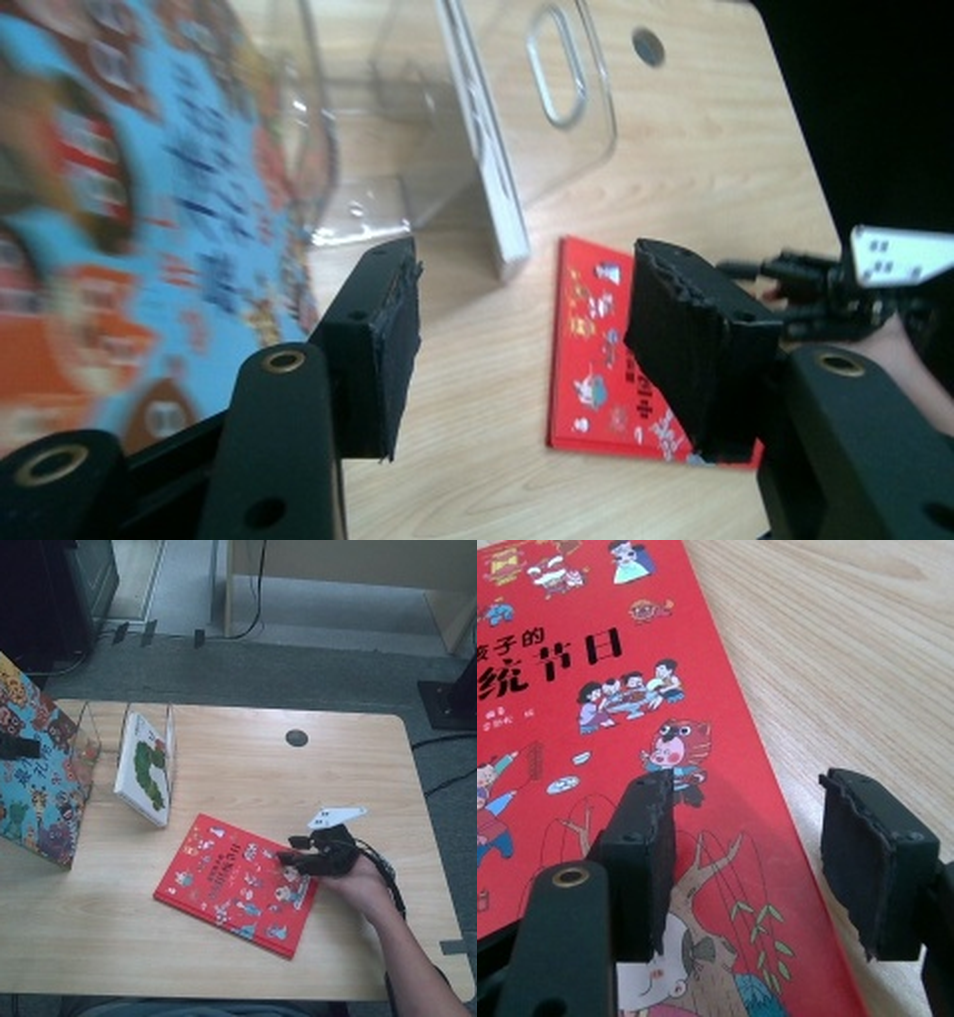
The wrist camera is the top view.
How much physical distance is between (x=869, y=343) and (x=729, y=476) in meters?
0.172

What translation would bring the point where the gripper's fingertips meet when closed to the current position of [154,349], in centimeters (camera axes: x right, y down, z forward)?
(-9.4, 1.9, 1.4)

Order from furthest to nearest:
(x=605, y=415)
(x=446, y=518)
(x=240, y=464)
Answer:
(x=605, y=415), (x=446, y=518), (x=240, y=464)

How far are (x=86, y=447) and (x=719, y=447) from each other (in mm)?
88

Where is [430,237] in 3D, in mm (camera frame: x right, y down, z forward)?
(-36, -25, 377)

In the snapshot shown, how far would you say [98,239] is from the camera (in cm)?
11.4

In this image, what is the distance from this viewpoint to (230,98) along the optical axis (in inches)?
9.34

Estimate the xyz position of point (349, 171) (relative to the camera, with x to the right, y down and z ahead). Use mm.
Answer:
(-94, -72, 361)

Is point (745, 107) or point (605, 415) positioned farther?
point (745, 107)

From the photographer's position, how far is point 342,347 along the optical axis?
0.248ft

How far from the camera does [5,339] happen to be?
3.30 inches

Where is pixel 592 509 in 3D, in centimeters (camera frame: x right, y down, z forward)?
(9.2, 18.9, 38.4)

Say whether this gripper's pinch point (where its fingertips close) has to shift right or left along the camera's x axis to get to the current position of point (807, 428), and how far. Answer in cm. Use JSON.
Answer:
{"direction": "right", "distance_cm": 3.2}

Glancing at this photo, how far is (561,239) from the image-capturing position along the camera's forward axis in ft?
1.420

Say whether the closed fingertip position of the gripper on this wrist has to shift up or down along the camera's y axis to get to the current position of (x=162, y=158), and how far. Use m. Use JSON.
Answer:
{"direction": "up", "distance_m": 0.037}

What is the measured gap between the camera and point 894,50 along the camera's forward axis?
113.2 cm

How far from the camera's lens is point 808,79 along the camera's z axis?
129.6 centimetres

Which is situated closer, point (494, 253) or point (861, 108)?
point (494, 253)

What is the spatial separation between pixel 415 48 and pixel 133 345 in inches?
11.73

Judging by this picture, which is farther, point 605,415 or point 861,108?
point 861,108

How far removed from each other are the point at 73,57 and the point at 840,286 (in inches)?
20.97

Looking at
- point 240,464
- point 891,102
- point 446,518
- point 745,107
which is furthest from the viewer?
point 891,102

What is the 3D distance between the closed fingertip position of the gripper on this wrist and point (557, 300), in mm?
311

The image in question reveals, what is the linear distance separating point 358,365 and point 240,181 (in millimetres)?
181

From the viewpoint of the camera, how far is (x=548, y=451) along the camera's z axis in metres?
0.380

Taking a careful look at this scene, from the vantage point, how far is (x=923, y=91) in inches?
43.07

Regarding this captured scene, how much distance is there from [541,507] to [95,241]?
34.2 centimetres
